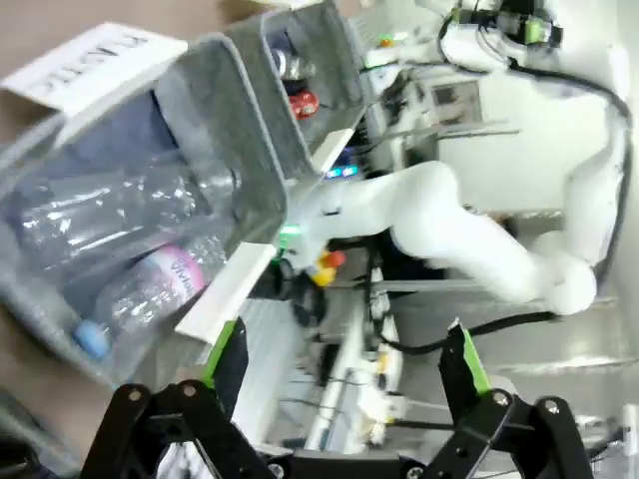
Work out whether the spot at pixel (323, 120) or the spot at pixel (240, 181) is the more distant one. Answer in a sentence.
Of the spot at pixel (323, 120) and the spot at pixel (240, 181), the one with the larger depth is the spot at pixel (323, 120).
How far from the camera would you say the spot at pixel (564, 447) is (inches)? Answer in a sentence.
From where the picture was taken, the spot at pixel (564, 447) is about 2.7 inches away.
Any idea how far the spot at pixel (175, 363) is from the spot at pixel (435, 238) (inches)? Answer in a sentence.
Going straight from the spot at pixel (175, 363) to the spot at pixel (435, 238) covers 18.0 inches.
Give the depth of the spot at pixel (281, 329) relative to the camera. Report lengths in inches. Answer in a sentence.
The camera is separated from the spot at pixel (281, 329) by 34.2 inches.
what depth is the spot at pixel (435, 238) at
Report lengths in inches. Answer in a sentence.
The spot at pixel (435, 238) is at a depth of 23.2 inches.
